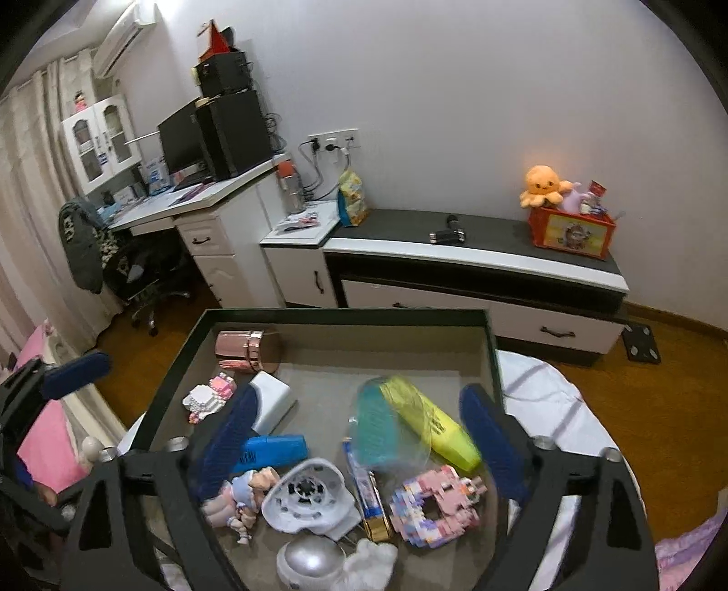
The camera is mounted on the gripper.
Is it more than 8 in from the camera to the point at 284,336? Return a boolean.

True

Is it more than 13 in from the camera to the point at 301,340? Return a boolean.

False

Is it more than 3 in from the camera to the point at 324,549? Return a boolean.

True

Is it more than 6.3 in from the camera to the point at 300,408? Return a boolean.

True

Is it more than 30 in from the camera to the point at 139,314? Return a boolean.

True

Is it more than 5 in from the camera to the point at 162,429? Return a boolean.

True

